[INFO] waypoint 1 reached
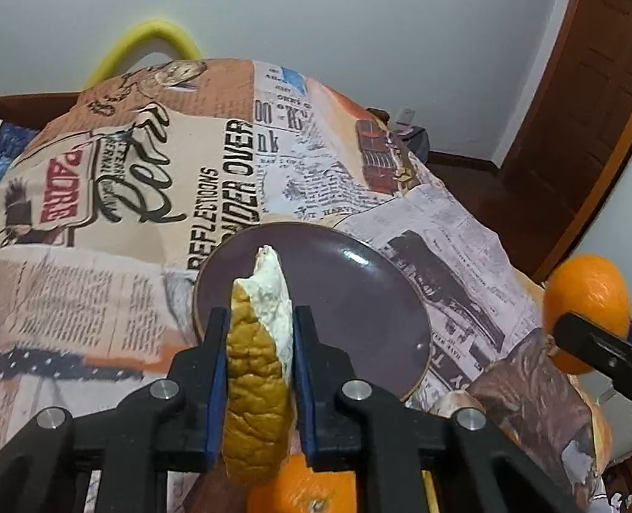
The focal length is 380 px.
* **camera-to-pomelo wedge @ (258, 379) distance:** 9.5 cm.
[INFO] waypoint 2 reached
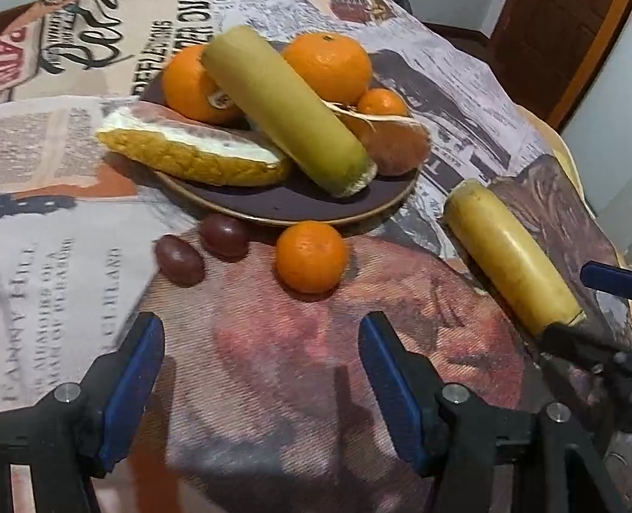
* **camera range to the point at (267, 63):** 17.3 cm.
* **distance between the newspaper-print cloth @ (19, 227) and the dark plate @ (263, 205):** 13.3 cm.
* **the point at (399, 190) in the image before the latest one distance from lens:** 52.3 cm.
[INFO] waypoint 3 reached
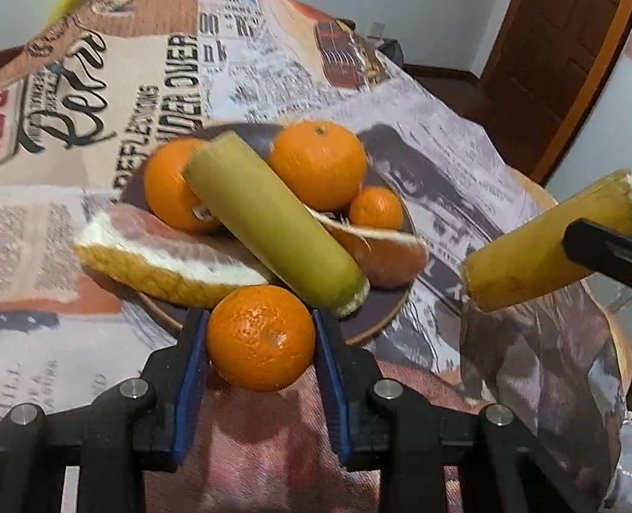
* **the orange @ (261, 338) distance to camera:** 10.1 cm.
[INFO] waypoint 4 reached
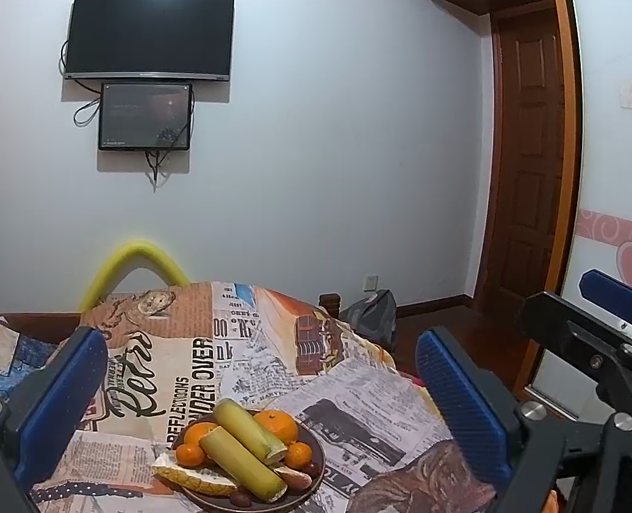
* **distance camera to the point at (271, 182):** 175.1 cm.
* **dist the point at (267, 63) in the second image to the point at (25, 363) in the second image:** 18.5 cm.
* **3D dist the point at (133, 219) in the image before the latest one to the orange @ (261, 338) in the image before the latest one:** 13.0 cm.
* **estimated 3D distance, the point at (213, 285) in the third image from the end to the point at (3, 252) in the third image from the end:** 11.0 cm.
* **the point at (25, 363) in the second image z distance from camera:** 12.0 cm.
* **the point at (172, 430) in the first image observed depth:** 6.7 cm.
